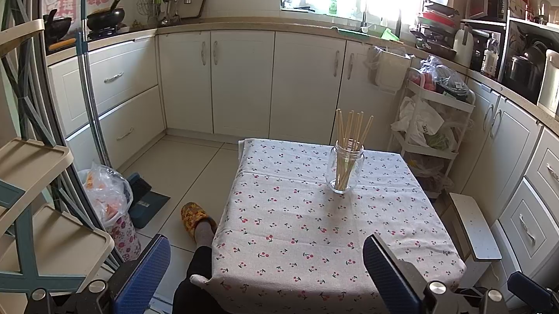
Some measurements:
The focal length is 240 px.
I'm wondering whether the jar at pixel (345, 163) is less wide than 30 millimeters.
no
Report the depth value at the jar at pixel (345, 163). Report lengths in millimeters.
522 millimeters
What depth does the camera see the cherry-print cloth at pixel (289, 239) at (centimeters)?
44.1 centimeters
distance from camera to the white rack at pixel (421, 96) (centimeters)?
88.2 centimeters
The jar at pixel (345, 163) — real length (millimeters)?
134 millimeters
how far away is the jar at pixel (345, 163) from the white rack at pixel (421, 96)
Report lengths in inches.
28.0 inches
